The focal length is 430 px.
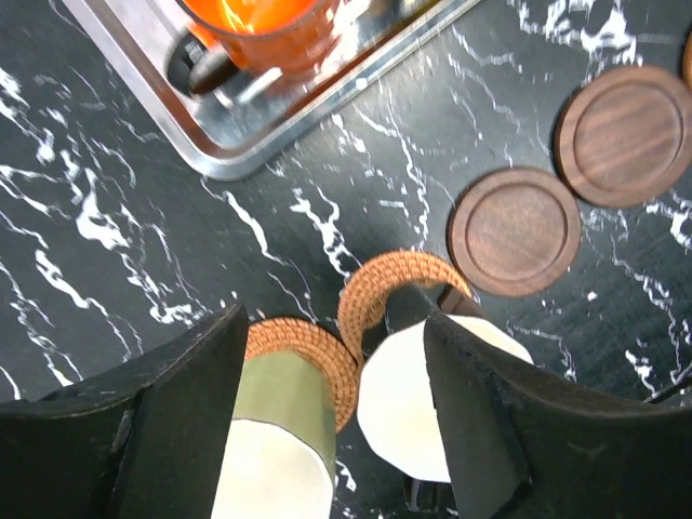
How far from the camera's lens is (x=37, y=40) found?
0.913ft

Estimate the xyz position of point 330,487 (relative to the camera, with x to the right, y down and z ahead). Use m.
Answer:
(-0.004, 0.109, 0.206)

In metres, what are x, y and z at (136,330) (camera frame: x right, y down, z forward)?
(-0.153, 0.052, 0.320)

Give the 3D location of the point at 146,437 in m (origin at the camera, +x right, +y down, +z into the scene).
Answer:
(-0.033, 0.030, 0.073)

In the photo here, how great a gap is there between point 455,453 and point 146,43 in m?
0.30

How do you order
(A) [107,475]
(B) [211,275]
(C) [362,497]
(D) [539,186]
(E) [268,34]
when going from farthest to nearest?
1. (C) [362,497]
2. (B) [211,275]
3. (D) [539,186]
4. (E) [268,34]
5. (A) [107,475]

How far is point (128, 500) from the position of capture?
0.07 m

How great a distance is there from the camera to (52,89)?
28.5cm

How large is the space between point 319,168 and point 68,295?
0.21 m

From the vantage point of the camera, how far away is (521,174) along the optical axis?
0.916 feet

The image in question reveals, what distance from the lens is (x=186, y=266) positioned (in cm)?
30.8

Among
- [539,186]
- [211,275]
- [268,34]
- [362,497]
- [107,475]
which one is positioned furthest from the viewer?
[362,497]

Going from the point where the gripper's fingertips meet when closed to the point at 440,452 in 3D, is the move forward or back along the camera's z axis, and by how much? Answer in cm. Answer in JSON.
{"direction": "forward", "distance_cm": 4.8}

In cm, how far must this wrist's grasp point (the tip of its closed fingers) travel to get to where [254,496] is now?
12.0

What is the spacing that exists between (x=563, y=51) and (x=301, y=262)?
221mm

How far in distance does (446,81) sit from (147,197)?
218 millimetres

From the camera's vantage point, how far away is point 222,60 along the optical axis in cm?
21.9

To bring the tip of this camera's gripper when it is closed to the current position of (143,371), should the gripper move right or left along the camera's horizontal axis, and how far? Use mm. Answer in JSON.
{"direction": "left", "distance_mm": 38}

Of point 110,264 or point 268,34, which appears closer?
point 268,34

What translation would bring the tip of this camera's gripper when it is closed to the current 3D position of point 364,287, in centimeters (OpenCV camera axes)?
(2.1, -0.1, 15.2)

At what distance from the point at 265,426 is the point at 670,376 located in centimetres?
30.5

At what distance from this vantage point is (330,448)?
226mm

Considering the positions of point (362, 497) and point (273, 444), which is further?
point (362, 497)

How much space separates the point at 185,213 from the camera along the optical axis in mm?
300

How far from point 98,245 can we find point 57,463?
29.1cm

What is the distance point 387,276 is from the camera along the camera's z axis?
0.30 meters
